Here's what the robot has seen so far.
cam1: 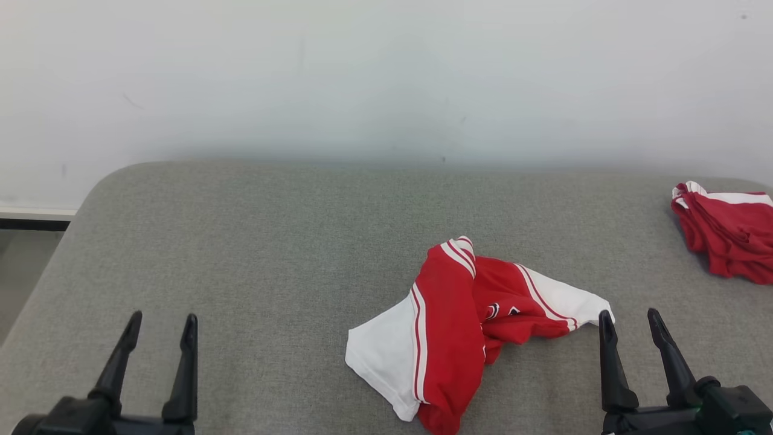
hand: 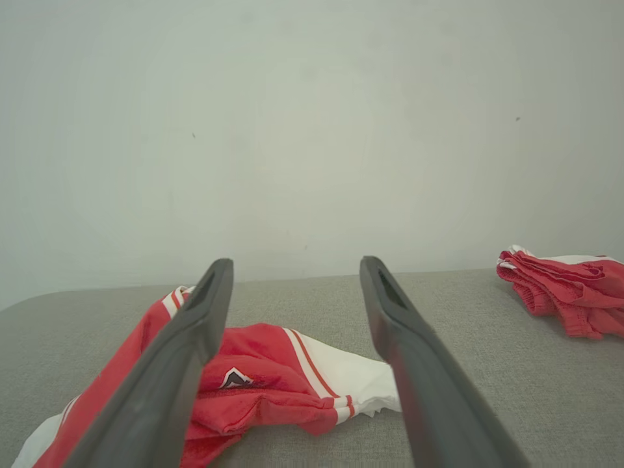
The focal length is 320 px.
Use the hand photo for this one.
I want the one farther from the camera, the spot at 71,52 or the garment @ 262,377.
The spot at 71,52.
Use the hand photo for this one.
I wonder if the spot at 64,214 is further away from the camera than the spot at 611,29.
Yes.
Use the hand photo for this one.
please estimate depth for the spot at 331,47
~544 millimetres.
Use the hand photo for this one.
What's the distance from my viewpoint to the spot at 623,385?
~236 millimetres.
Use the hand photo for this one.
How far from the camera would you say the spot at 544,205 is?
~559 millimetres.
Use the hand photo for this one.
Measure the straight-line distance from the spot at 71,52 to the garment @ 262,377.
~735 millimetres.
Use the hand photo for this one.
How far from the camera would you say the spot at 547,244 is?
~576 millimetres.
